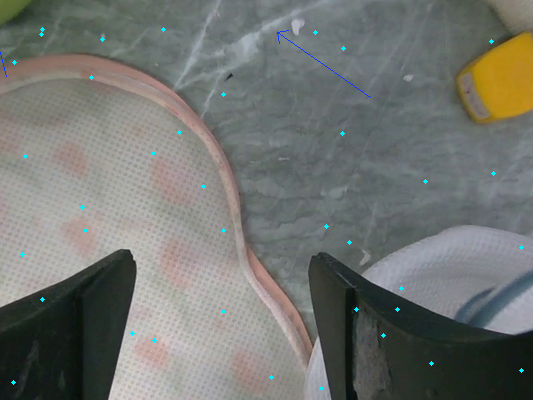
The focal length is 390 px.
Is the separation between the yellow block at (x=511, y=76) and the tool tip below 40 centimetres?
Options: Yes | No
Yes
